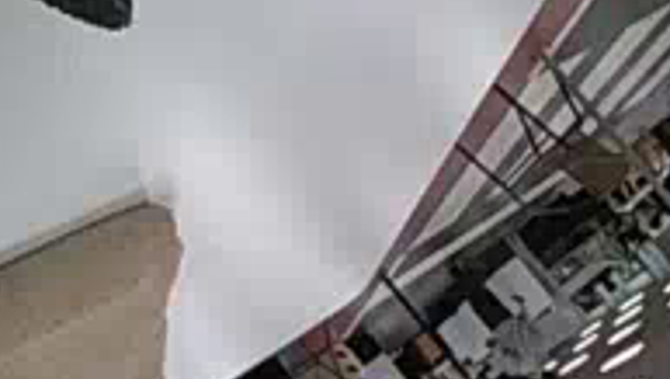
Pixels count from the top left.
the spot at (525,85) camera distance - 155 in
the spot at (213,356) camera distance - 34 in
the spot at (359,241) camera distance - 34 in
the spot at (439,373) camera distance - 358 in
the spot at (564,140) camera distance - 148 in
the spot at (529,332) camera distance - 345 in
